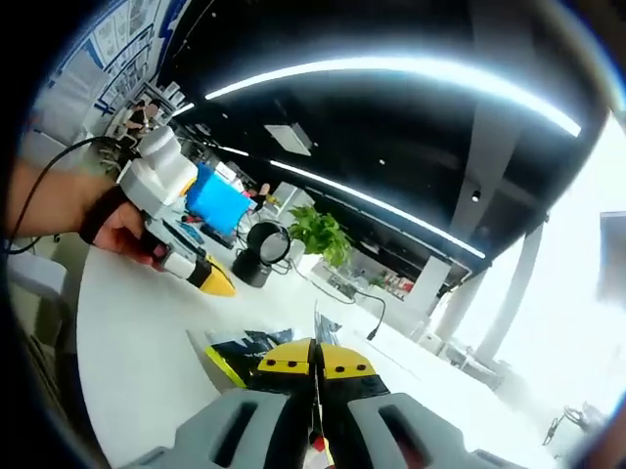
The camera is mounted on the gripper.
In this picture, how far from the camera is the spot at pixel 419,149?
roughly 2433 mm
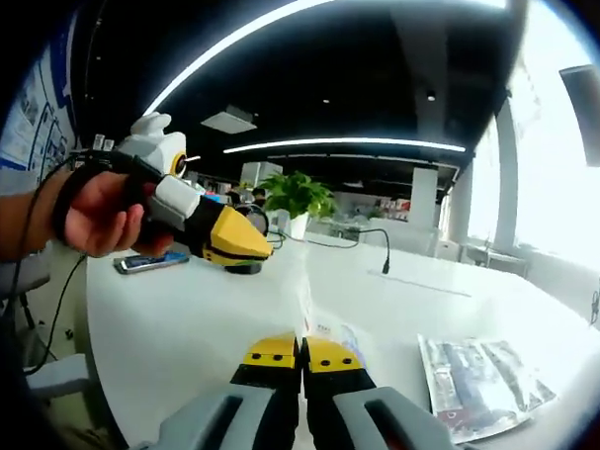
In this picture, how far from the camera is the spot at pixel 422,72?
roughly 1676 mm
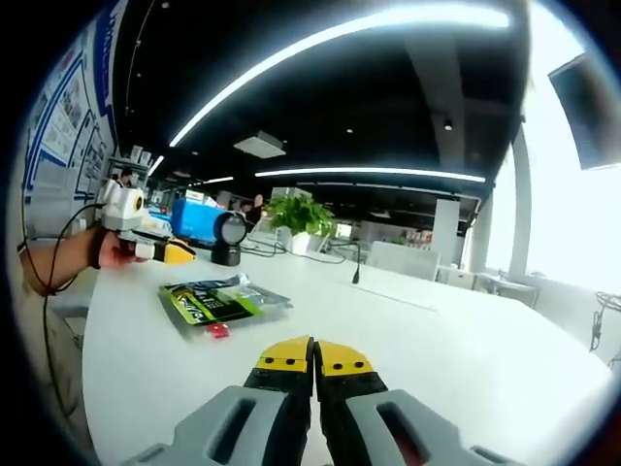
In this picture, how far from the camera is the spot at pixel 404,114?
roughly 2325 mm
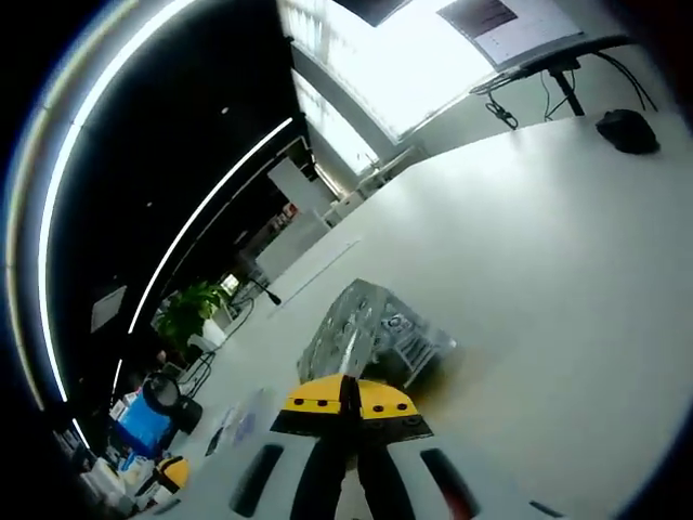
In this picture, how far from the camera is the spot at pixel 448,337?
roughly 124 mm
